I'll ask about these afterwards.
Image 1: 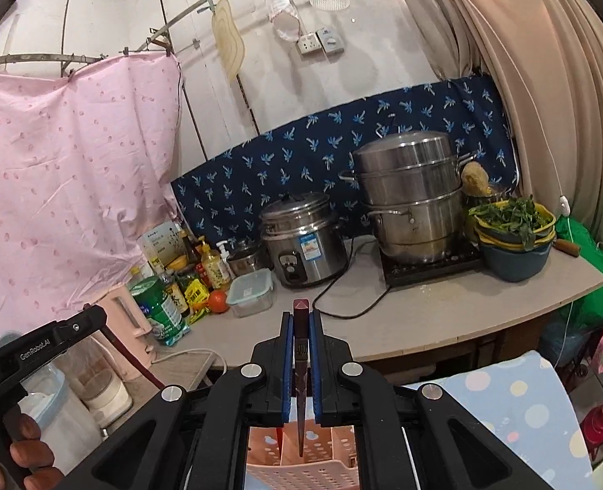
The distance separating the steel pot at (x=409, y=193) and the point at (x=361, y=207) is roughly 45.6 centimetres.
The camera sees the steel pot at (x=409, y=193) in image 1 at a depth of 54.6 centimetres.
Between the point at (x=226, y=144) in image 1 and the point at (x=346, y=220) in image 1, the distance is 63.6 centimetres.
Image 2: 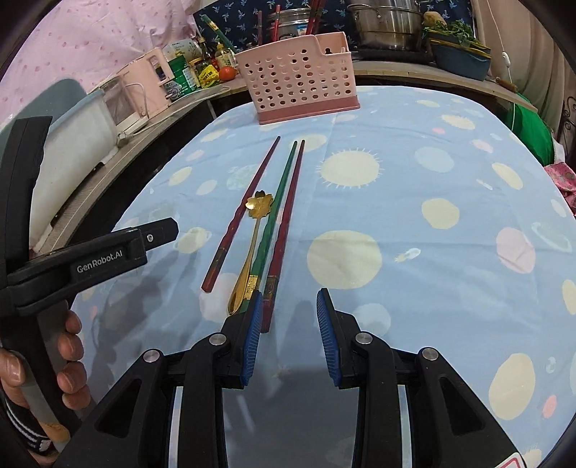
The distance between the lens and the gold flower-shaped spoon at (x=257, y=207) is 20.5 centimetres.
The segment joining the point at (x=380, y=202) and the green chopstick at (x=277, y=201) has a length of 9.5 centimetres.
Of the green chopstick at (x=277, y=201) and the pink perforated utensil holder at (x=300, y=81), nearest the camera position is the green chopstick.
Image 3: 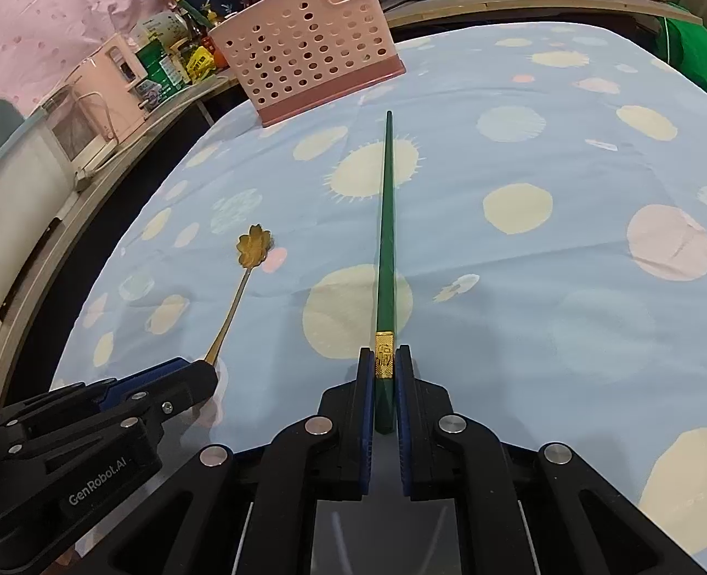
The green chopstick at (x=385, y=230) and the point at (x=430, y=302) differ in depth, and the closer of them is the point at (x=430, y=302).
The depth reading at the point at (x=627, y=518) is 3.8 centimetres.
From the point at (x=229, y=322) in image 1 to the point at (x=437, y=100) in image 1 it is 106.3 centimetres.
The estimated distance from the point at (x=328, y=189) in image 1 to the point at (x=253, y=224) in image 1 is 36.6 centimetres.
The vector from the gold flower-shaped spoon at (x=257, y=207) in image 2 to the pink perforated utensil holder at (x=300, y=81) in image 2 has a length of 24.9 centimetres.
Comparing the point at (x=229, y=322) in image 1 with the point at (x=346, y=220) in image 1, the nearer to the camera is the point at (x=229, y=322) in image 1.
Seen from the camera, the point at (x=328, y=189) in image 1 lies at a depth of 96.5 centimetres.
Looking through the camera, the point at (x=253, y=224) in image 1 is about 111.7 centimetres away.
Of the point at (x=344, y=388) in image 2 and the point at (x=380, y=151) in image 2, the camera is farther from the point at (x=380, y=151) in image 2.
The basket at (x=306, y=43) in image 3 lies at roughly 29.5 centimetres from the camera.
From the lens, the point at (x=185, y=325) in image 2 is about 15.2 centimetres away.
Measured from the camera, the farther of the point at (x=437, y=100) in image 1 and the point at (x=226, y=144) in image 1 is the point at (x=226, y=144) in image 1.
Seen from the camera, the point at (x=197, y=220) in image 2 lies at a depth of 22.9 centimetres.
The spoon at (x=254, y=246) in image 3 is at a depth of 20.8 centimetres.
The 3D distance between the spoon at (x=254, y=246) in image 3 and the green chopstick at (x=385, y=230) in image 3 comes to 8.6 centimetres.
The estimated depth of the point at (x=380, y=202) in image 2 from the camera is 17.9 centimetres.
